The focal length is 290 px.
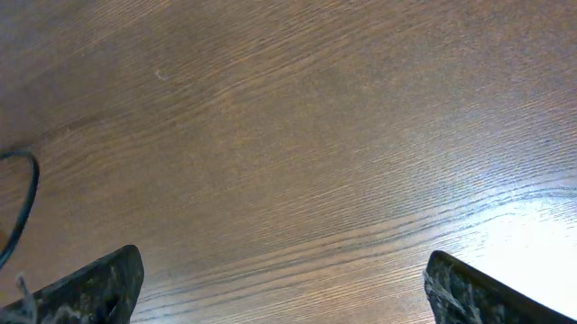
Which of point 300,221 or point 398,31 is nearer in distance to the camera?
point 398,31

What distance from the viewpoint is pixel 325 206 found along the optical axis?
10.09 inches

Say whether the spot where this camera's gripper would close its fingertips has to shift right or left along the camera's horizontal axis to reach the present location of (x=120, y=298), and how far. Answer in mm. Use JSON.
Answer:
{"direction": "left", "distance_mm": 47}

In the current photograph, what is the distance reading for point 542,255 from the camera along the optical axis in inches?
9.27

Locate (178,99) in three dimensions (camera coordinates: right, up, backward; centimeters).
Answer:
(-9.6, 5.5, -26.3)

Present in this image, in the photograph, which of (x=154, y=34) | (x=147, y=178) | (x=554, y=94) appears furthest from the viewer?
(x=147, y=178)

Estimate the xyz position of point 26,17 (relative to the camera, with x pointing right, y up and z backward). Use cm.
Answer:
(-24.4, 13.5, -27.4)

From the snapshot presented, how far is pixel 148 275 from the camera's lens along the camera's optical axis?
293 mm

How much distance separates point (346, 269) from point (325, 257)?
21 millimetres

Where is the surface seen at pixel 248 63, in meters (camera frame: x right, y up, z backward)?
(-0.032, 0.083, -0.249)

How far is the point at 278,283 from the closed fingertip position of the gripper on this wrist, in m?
0.196

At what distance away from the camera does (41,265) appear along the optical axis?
0.311m

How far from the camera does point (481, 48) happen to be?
0.222m

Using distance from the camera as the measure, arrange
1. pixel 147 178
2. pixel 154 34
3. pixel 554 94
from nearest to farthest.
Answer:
pixel 554 94
pixel 154 34
pixel 147 178

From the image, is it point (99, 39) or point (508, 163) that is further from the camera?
point (99, 39)

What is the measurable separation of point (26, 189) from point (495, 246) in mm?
448

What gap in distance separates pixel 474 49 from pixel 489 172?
0.098 meters

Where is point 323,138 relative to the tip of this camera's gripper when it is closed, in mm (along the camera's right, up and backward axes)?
(32, 54, -154)

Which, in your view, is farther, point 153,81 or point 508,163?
point 153,81

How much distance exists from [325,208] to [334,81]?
108mm

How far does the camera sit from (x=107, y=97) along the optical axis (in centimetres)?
27.3

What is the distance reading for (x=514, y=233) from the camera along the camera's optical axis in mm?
236

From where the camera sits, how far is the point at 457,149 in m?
0.234

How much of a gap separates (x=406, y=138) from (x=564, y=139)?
0.116 metres

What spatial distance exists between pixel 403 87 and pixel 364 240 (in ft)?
0.436

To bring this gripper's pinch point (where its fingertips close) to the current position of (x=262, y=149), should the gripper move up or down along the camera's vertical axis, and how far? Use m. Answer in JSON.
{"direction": "up", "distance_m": 0.044}

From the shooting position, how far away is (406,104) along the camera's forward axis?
0.235m
